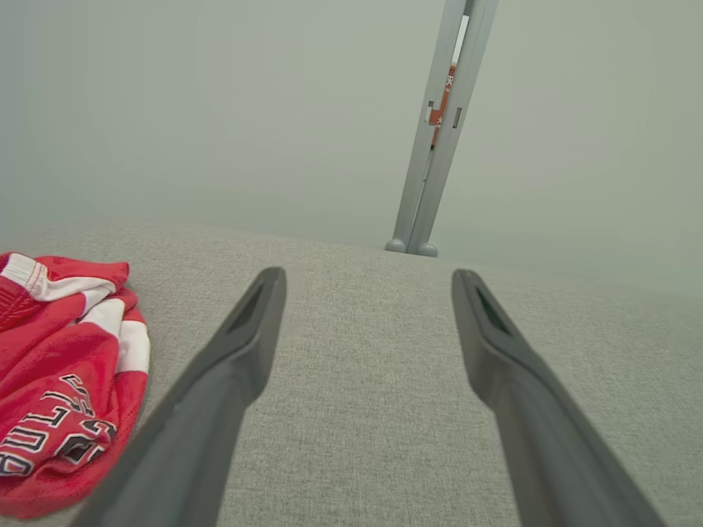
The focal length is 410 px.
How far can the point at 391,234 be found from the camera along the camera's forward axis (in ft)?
2.575

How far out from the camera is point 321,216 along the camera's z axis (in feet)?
2.495

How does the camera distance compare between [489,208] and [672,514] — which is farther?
[489,208]

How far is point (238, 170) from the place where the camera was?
712mm

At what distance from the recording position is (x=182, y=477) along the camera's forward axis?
0.198ft

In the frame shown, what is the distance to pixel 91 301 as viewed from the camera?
0.816 feet

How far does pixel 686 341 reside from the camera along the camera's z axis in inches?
14.98

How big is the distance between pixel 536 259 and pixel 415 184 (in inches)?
12.00

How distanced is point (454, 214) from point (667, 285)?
51.9cm

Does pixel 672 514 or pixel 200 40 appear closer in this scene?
pixel 672 514

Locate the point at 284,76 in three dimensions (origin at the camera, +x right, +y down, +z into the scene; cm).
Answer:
(-10.6, -29.8, 63.9)

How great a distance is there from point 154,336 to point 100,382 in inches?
2.36

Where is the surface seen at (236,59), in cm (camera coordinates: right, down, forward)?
(-18.0, -31.9, 62.4)

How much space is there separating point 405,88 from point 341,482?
1.988 feet

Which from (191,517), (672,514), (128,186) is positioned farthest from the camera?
(128,186)

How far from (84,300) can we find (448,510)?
24.0 centimetres

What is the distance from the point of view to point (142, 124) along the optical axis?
0.668 meters

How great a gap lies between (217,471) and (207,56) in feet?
2.256

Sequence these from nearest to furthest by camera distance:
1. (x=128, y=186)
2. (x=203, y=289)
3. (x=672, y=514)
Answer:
1. (x=672, y=514)
2. (x=203, y=289)
3. (x=128, y=186)

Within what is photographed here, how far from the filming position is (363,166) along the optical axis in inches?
28.18

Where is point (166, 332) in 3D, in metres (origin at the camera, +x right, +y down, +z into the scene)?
(-0.129, 0.048, 0.282)

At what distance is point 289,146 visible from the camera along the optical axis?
27.31 inches
